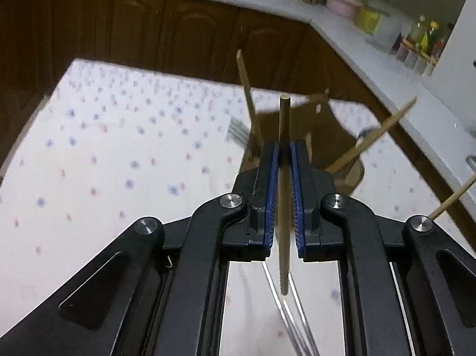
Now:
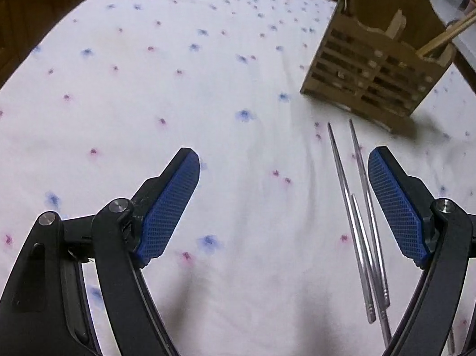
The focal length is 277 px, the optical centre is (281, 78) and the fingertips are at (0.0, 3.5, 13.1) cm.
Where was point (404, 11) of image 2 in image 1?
[313, 133]
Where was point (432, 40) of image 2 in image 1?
[341, 157]
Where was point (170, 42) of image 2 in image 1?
[107, 180]
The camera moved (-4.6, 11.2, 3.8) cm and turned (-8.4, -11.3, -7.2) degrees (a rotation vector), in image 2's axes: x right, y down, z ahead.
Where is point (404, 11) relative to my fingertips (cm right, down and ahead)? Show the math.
In image 1: (313, 133)
Lens distortion: too large to triangulate
Estimated depth: about 31.0 cm
Right of the camera: about 15.3 cm
Down from the camera: about -8.2 cm
Offset = (right, down, depth) - fingertips = (15.3, -8.2, 31.0) - (0.0, 3.5, 13.1) = (15.3, -11.7, 17.9) cm
Between the fingers? no
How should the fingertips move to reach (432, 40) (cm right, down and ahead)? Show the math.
In image 1: (341, 157)
Lens distortion: too large to triangulate
Estimated depth: about 29.6 cm
Right of the camera: about 18.2 cm
Down from the camera: about -4.5 cm
Offset = (right, down, depth) - fingertips = (18.2, -4.5, 29.6) - (0.0, 3.5, 13.1) = (18.2, -8.0, 16.5) cm
Between the fingers? no
